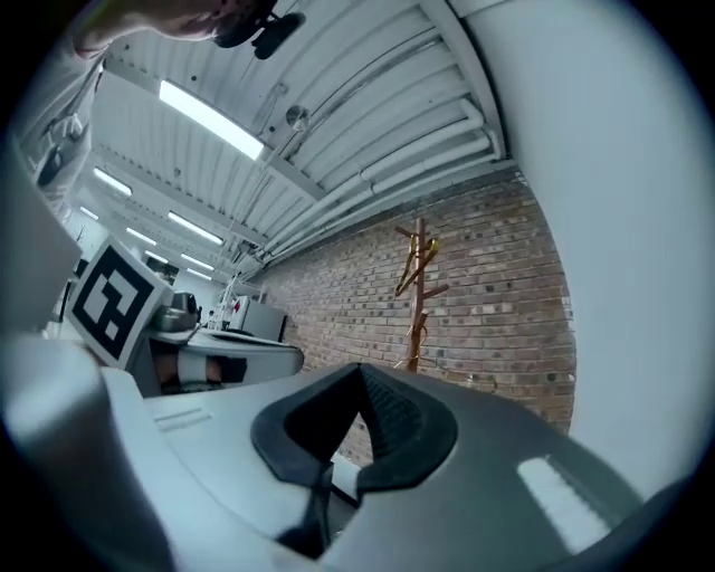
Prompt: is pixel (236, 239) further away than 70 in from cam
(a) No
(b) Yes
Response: b

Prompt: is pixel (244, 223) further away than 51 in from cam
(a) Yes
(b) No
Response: a

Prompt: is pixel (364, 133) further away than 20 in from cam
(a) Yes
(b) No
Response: a

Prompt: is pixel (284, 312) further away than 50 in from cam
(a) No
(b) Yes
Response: b

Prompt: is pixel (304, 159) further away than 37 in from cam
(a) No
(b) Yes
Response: b

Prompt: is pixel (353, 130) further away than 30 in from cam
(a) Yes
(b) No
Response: a

